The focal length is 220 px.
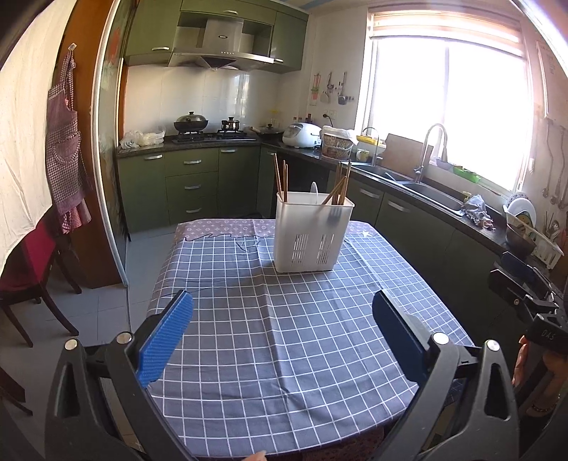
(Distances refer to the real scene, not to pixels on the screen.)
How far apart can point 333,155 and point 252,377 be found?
1372mm

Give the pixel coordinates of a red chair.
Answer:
[32,259]

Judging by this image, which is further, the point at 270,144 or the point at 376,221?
the point at 270,144

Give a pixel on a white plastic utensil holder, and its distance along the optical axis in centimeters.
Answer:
(312, 232), 40.8 centimeters

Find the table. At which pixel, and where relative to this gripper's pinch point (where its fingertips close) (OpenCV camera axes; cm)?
[284,337], offset (0.4, 12.8, 18.0)

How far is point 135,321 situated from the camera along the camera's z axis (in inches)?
38.08

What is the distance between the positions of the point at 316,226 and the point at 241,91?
2.272 metres

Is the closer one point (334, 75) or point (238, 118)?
point (334, 75)

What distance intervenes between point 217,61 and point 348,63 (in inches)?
46.54

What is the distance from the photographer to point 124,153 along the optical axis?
4.115 feet

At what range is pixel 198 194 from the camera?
1.794 metres

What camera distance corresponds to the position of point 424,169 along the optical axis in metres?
1.172

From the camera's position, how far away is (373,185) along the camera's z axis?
1.026 meters

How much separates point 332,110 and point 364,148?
0.540 meters

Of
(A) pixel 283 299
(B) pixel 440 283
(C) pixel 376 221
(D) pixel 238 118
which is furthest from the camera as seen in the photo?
(D) pixel 238 118

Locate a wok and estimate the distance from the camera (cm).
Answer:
(191, 124), 158.6 cm

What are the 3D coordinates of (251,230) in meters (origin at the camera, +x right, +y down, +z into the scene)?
(-0.083, -0.004, 0.592)

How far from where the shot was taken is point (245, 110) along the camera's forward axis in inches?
84.29

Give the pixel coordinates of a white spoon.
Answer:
(313, 190)

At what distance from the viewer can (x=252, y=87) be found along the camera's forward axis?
6.715 feet

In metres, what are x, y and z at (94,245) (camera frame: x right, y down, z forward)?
(-1.132, 0.081, 0.955)

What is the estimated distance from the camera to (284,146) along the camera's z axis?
5.458 ft
